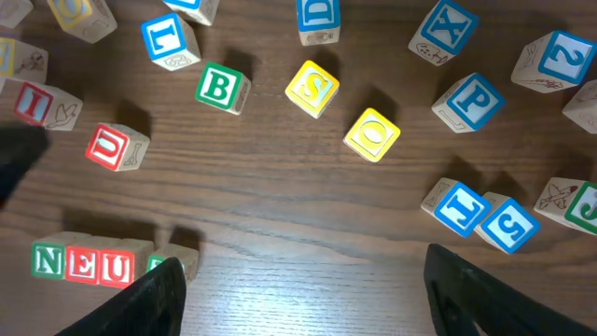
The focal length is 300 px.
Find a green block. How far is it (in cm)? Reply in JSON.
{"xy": [48, 253], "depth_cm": 24.7}
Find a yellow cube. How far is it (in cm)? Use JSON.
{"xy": [312, 90], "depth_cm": 21.9}
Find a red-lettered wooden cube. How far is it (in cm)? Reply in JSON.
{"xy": [118, 145], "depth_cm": 23.6}
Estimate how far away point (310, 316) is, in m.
0.259
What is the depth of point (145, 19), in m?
0.260
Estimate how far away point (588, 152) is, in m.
0.231
